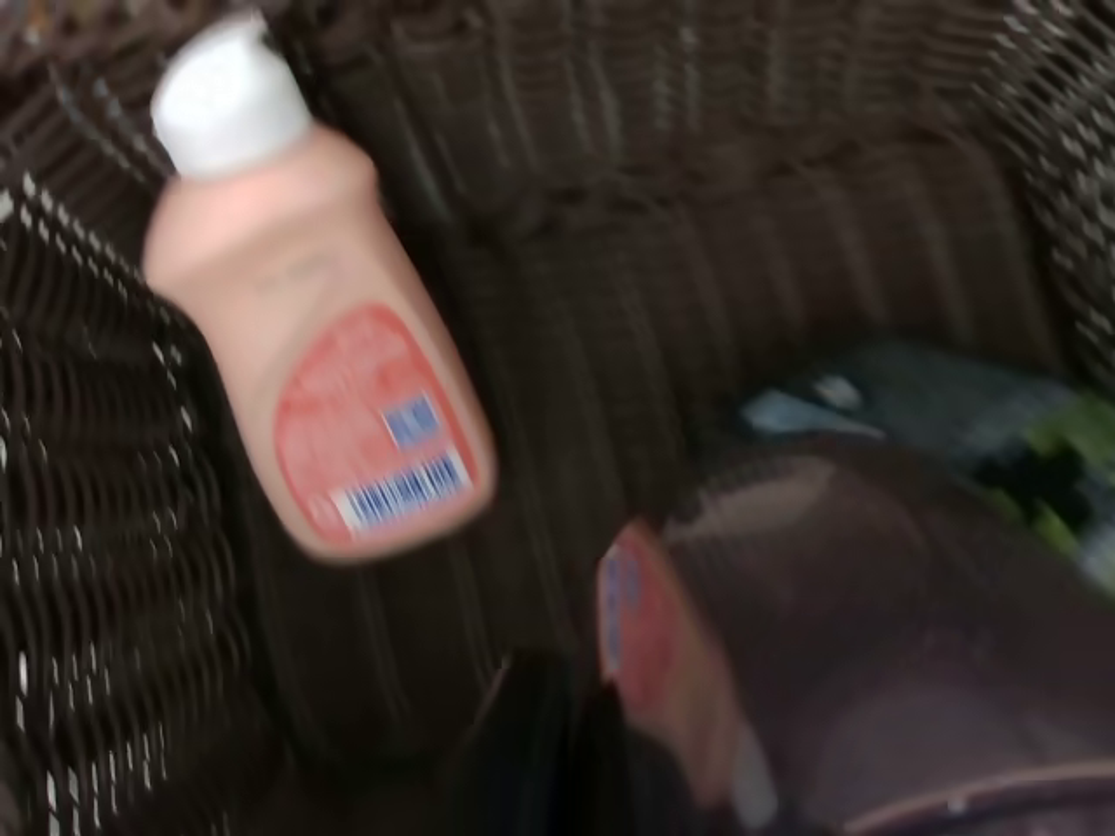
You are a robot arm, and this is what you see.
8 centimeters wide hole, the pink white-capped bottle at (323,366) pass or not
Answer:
Yes
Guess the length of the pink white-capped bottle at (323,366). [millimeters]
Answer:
114 millimeters
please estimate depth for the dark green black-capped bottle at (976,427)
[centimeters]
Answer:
22.6 centimeters
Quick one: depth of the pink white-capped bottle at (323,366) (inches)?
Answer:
8.7 inches
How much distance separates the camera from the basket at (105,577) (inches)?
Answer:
8.8 inches
